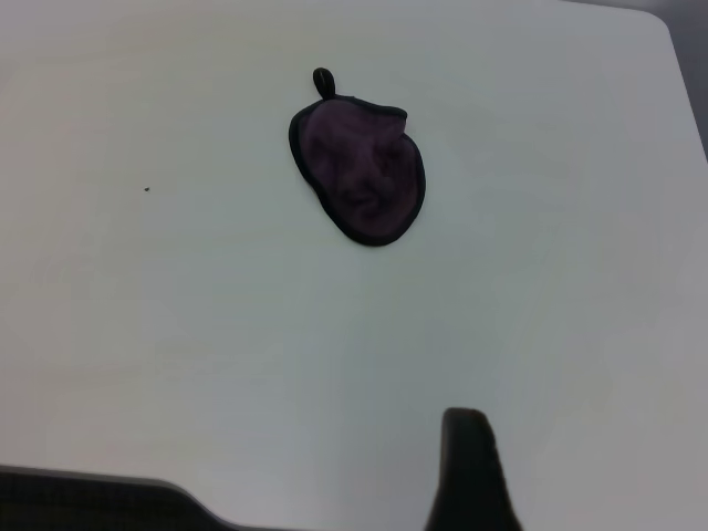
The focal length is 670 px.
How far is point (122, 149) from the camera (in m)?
0.602
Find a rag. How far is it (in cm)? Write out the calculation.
Position in the image: (364, 166)
Edge pixels: (289, 128), (423, 199)
Span in the image = √((423 - 289)² + (199 - 128)²) = 152 px
Actual span ≈ 14.5 cm
Depth = focal length × actual span / span in the image = 670 × 14.5 / 152 = 63.9 cm
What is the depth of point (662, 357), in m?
0.540
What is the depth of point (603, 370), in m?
0.529
